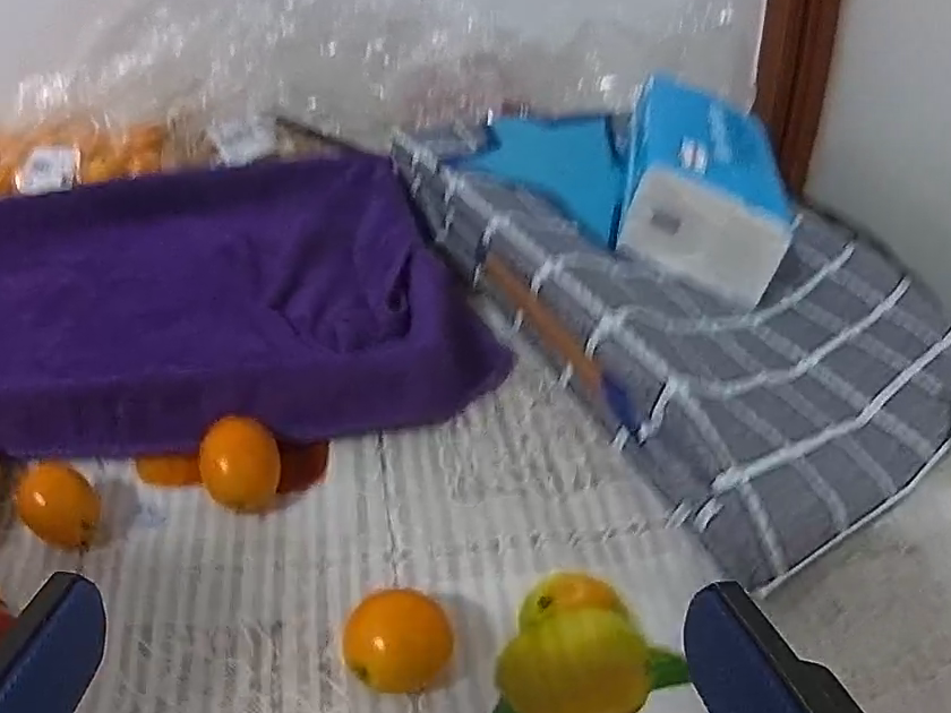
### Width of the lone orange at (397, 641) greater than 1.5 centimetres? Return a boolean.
true

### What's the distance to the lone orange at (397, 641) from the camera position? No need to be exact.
about 20 centimetres

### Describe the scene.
Several orange fruits lie on a pale, ribbed surface, with a yellow-green object beside one of them near the front. Behind them is a low container covered in purple cloth, and to the right is a grey cloth with white lines holding a blue and white box. Clear plastic hangs across the back, and two dark gripper tips show at the lower edges.

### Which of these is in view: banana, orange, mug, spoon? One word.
Orange

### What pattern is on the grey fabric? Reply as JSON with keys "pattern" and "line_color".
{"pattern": "grid", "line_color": "white"}

